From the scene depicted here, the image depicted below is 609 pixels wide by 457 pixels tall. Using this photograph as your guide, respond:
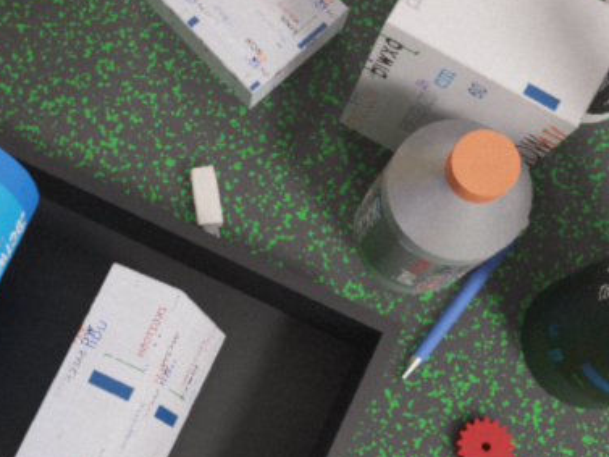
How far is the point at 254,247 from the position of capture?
1.961ft

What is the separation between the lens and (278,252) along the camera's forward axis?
599 millimetres

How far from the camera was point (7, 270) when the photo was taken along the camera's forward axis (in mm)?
575

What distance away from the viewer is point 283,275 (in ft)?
1.705

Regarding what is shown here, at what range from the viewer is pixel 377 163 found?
2.024 feet

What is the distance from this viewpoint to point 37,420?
485mm

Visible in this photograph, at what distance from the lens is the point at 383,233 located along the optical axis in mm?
534
